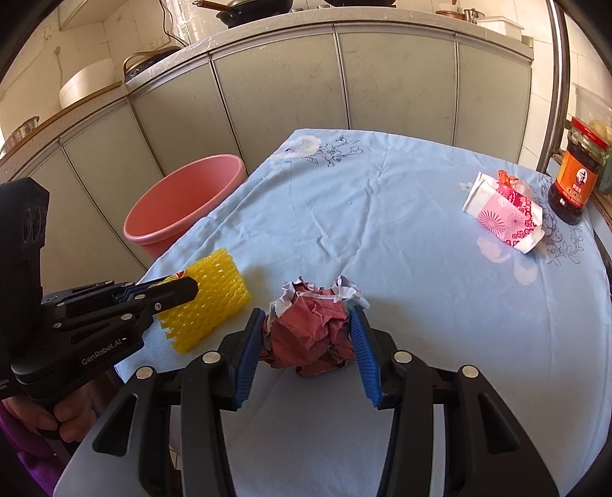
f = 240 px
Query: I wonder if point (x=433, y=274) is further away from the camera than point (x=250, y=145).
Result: No
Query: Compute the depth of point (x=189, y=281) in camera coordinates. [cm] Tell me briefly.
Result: Depth: 15.2 centimeters.
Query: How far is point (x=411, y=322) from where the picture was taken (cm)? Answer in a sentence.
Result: The camera is 14.8 centimeters from point (x=411, y=322).
